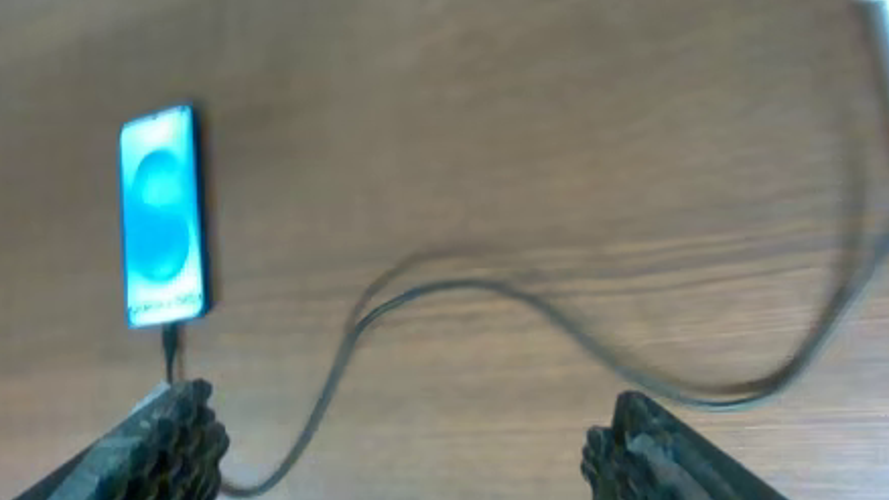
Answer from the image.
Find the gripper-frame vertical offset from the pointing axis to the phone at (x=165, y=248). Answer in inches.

down 7.0

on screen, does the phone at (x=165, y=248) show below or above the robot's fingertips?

above

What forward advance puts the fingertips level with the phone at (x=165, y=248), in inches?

13.6

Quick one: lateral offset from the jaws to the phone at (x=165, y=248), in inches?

left 7.3

